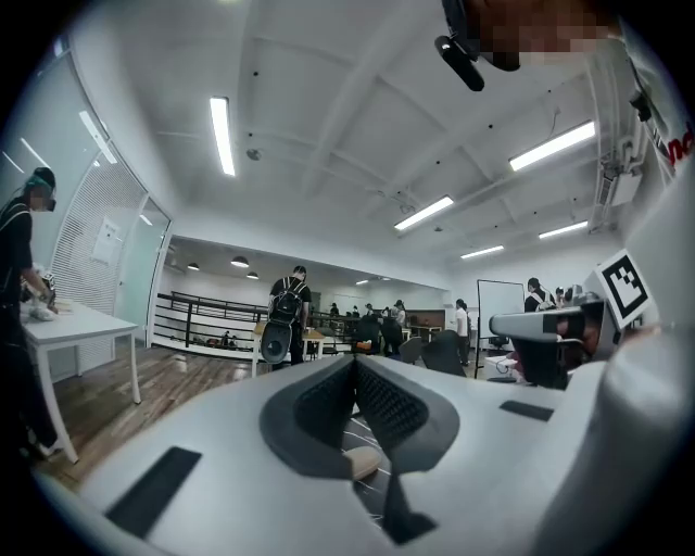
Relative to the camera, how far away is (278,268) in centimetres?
429.4

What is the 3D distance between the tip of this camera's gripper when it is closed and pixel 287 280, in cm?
210.1

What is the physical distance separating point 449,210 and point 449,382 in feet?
13.771

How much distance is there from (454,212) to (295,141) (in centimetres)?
358.1

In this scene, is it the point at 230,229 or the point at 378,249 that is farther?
the point at 378,249

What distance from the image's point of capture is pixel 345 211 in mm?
4010

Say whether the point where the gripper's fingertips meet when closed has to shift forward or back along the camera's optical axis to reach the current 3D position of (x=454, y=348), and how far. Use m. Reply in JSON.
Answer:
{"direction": "forward", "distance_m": 1.179}

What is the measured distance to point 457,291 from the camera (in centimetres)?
526.0

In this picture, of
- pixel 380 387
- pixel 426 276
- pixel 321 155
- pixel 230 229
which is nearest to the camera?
pixel 380 387

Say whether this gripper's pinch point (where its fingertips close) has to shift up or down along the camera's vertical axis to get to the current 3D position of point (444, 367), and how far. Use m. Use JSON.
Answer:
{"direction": "down", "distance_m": 0.677}

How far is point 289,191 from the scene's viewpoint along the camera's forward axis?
11.116 ft

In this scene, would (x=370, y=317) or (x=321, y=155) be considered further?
(x=370, y=317)

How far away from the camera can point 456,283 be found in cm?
536.1

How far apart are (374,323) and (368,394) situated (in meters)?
3.510

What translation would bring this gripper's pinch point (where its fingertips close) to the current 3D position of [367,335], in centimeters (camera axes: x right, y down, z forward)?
(34.5, 119.6, 319.8)

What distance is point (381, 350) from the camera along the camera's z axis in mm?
3188

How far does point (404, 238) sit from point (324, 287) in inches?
113.47

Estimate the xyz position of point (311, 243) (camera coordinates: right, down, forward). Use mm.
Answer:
(-864, -695, 3483)

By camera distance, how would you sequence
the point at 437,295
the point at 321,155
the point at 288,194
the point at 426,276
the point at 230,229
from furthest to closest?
1. the point at 437,295
2. the point at 426,276
3. the point at 288,194
4. the point at 230,229
5. the point at 321,155

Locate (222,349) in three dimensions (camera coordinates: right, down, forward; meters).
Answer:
(-2.558, 1.468, 2.609)

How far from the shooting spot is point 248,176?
2.789m

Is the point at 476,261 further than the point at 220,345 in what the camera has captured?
Yes

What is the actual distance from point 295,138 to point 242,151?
40.66 inches

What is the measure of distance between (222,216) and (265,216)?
2.937ft

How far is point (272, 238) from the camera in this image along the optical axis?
3.120 m

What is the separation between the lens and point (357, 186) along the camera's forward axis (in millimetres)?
3171

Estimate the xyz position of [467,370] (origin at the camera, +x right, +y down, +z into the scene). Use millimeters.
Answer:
(2672, 2189, 2975)
